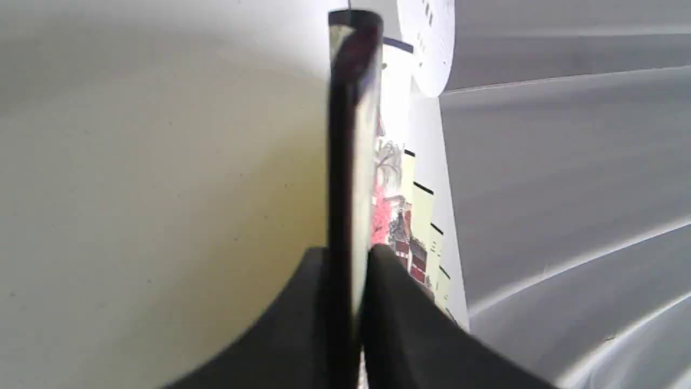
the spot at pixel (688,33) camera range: 101.4cm
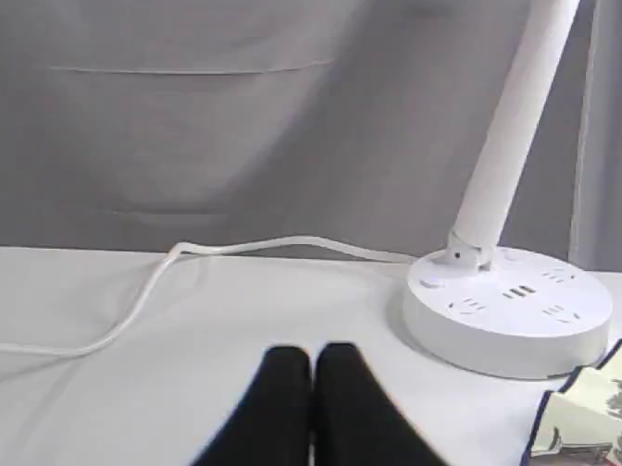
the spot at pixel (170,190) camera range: 152.6cm
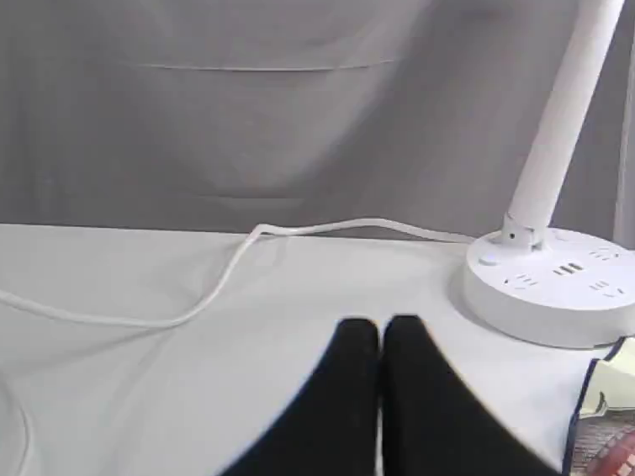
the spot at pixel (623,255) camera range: 61.1cm
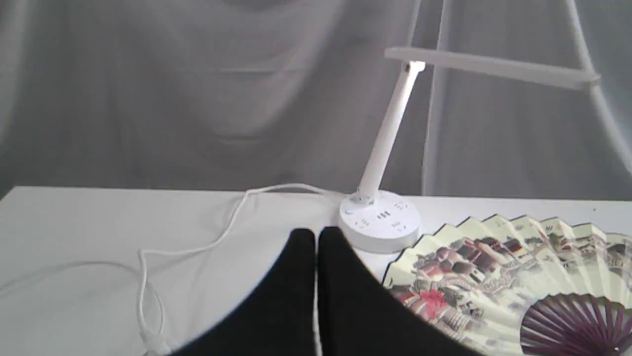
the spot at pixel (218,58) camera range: 159.0cm
